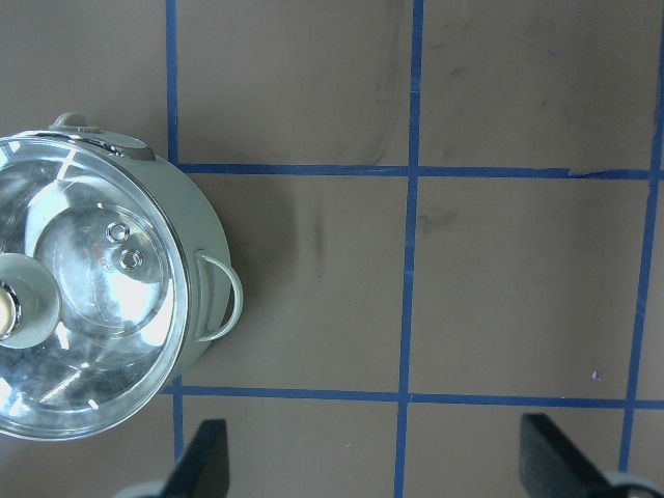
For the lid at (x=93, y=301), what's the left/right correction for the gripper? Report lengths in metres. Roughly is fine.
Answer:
It comes to 0.24 m left.
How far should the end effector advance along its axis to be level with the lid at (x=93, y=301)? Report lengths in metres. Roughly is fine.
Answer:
0.29 m ahead.
